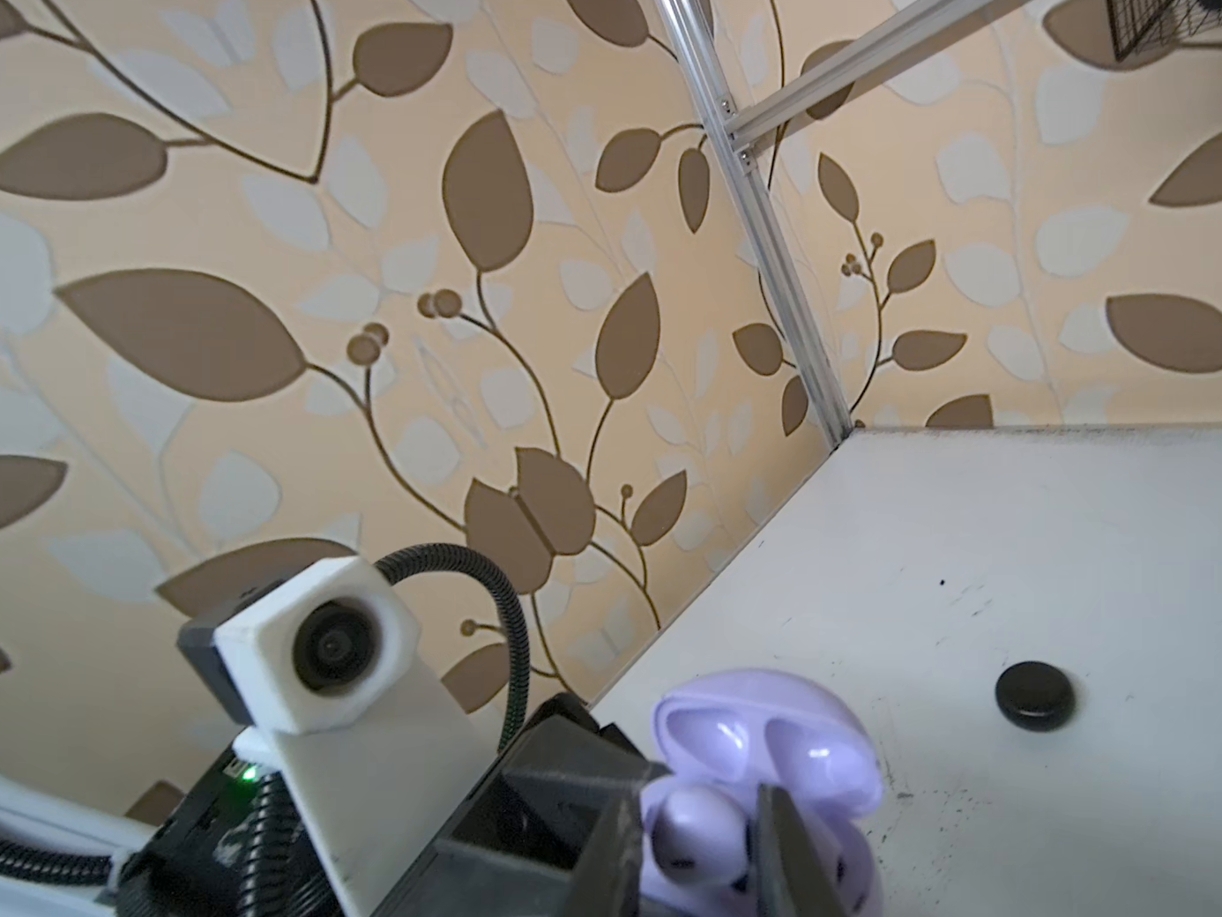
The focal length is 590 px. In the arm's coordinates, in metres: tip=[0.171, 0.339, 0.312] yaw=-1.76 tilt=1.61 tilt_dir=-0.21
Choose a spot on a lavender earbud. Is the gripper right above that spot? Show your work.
Lavender earbud: pixel (688, 828)
Going straight down, the gripper lands at: (739, 894)
Error right in the image ~ -0.006 m
Error up in the image ~ 0.009 m
Image right, in the arm's axes = (cos(yaw), sin(yaw)) = (cos(-1.76), sin(-1.76)) = (-0.188, -0.982)
Image up, in the arm's axes = (-sin(yaw), cos(yaw)) = (0.982, -0.188)
Move = error right * image right + error up * image up = -0.006 * (-0.188, -0.982) + 0.009 * (0.982, -0.188) = (0.010, 0.004) m
Target = tip + move = (0.171, 0.339) + (0.010, 0.004) = (0.181, 0.343) m
Length of the move = sqrt(0.010**2 + 0.004**2) = 0.011 m
Lined up (within 0.02 m)? 0.011 < 0.02, so yes
